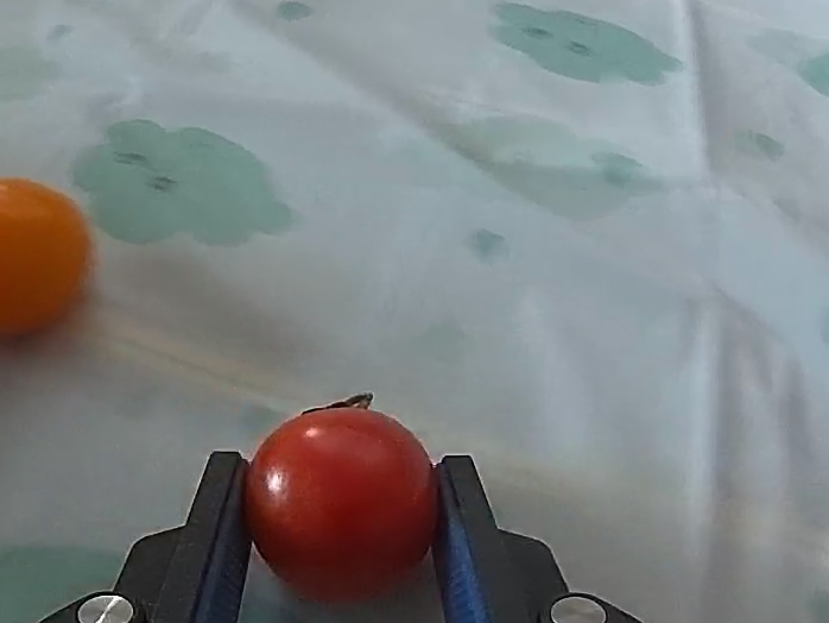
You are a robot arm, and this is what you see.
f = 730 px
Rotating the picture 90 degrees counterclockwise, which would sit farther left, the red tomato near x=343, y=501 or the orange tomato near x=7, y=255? the orange tomato
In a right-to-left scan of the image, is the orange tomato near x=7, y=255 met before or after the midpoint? after
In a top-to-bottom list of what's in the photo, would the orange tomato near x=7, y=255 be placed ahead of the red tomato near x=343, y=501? yes
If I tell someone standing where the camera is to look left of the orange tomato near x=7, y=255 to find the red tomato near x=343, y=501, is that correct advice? no
